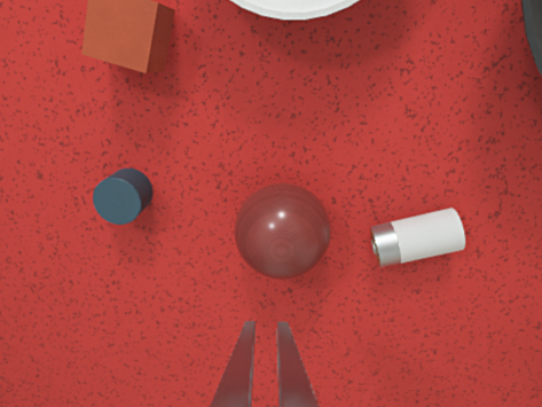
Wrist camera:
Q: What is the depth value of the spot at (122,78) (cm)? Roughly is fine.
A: 26 cm
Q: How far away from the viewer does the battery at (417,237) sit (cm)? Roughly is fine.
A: 25 cm
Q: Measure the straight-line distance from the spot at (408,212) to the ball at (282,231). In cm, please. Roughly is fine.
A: 10 cm
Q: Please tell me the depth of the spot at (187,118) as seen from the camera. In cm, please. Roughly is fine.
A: 26 cm
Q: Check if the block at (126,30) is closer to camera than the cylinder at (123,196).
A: yes
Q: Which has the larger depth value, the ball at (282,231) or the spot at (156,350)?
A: the spot at (156,350)
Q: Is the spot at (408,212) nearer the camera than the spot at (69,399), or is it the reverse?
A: the spot at (408,212)
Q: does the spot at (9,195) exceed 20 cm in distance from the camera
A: yes
